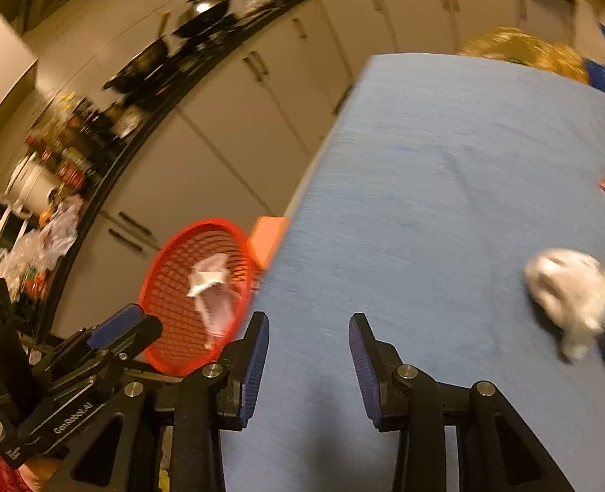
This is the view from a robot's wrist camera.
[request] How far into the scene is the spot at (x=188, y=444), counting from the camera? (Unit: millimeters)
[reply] 48 mm
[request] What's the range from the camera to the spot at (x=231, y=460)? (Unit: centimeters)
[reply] 18.9 cm
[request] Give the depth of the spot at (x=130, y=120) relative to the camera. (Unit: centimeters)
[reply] 62.0 cm
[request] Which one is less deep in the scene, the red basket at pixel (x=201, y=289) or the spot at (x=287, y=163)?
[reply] The red basket at pixel (x=201, y=289)
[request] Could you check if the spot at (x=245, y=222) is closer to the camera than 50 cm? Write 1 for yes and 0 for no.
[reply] 0
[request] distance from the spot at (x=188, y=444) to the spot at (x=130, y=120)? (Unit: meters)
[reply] 0.861 m
